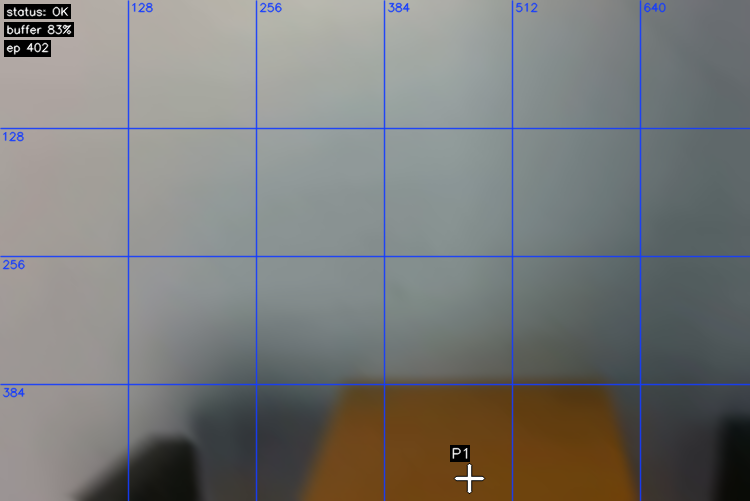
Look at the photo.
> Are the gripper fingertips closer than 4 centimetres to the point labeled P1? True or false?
true
